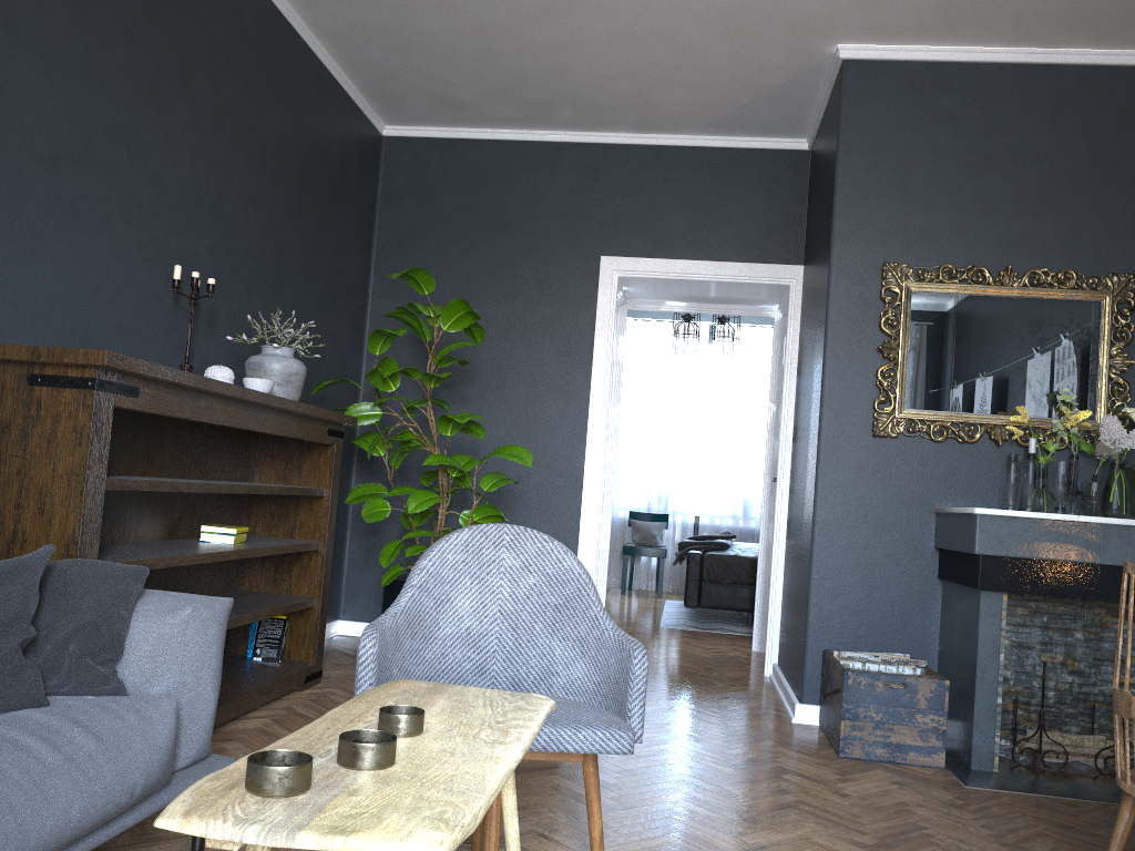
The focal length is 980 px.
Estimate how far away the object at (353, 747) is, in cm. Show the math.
Opposite edges: (244, 787), (424, 721)
Physical size ~ 23.9 cm
Size in the image = sqrt((424 - 244)**2 + (787 - 721)**2) = 192 px
Depth = focal length * physical size / size in the image = 980 * 23.9 / 192 = 122.0 cm
